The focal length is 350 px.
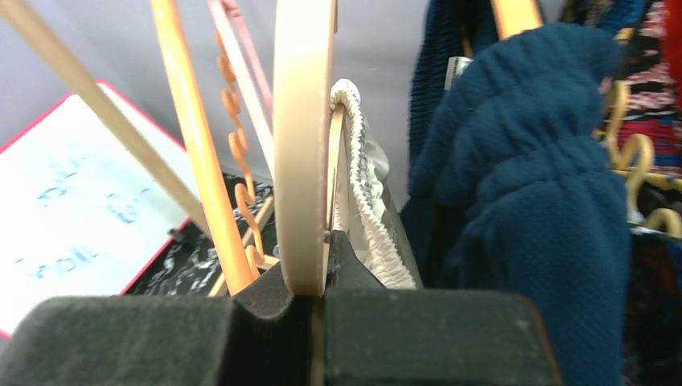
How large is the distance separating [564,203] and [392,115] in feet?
1.398

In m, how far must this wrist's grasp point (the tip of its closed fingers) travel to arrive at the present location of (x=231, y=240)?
0.040

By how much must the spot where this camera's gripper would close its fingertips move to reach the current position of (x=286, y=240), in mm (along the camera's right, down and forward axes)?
(-2, -9, -84)

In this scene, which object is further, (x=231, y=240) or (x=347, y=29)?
(x=347, y=29)

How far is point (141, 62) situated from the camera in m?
0.653

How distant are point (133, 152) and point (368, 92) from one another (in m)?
0.308

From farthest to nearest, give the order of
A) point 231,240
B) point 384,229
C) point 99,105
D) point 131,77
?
1. point 131,77
2. point 99,105
3. point 384,229
4. point 231,240

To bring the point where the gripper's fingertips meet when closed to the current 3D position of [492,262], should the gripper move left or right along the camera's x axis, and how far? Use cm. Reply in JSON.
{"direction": "right", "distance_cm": 5.2}

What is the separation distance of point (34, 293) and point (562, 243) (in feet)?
2.505

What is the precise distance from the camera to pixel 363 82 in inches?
18.51

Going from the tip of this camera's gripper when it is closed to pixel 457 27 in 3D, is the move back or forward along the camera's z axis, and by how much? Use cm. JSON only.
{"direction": "forward", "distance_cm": 9.0}

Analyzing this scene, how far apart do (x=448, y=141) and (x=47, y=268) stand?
72.1cm

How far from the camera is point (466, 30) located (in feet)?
0.789

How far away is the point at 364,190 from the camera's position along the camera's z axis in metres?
0.183

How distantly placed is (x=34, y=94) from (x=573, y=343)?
82.5 centimetres

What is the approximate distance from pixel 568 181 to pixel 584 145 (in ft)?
0.036

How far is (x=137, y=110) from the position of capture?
0.662 meters

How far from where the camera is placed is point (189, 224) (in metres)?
0.733

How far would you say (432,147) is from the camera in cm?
14.1

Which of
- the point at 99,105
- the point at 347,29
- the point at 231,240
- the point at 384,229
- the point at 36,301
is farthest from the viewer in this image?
the point at 36,301

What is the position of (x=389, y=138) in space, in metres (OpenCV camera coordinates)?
(0.073, -0.088, 0.531)

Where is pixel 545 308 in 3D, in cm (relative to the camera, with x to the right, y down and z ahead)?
(5.0, 2.7, 8.4)

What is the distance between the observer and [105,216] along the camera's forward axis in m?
0.626

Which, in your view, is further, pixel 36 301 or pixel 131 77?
pixel 131 77

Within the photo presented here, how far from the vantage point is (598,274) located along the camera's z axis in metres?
0.079

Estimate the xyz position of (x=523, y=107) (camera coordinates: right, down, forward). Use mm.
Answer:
(47, -23, 90)

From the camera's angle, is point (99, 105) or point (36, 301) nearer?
point (99, 105)
